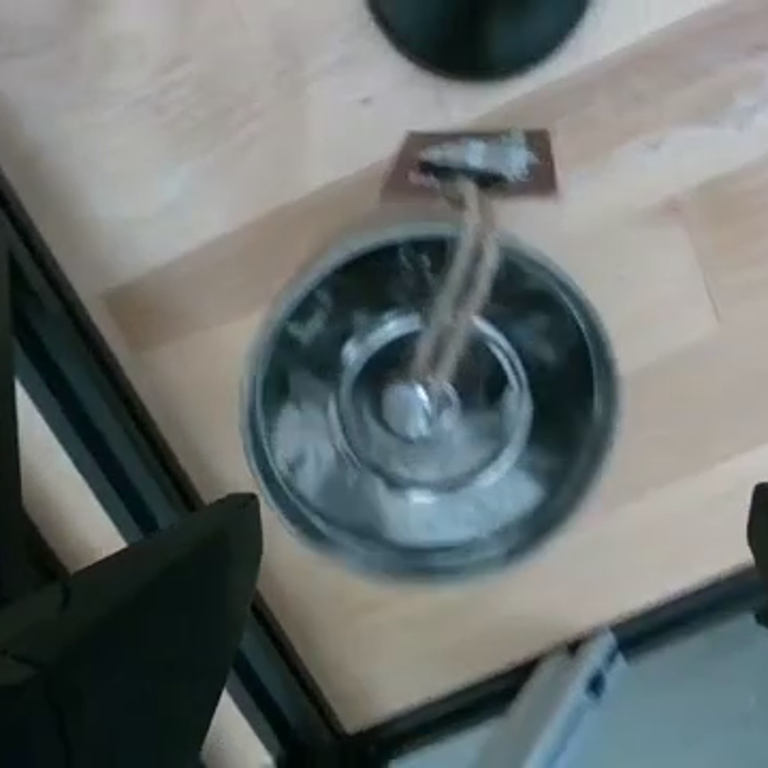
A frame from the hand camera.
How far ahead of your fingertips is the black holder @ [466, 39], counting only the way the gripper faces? Still 0.118 meters.
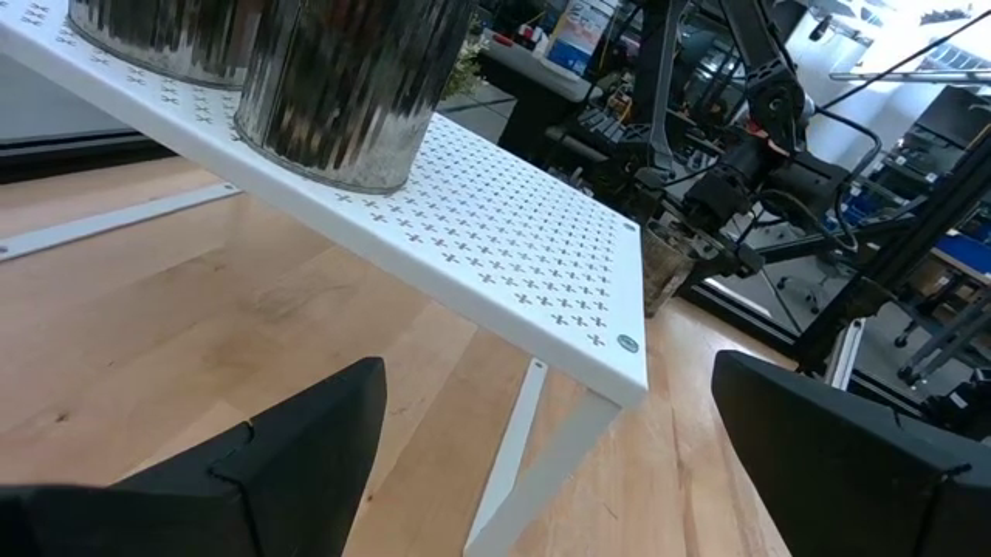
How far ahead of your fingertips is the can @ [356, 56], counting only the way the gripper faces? Still 0.098 meters.
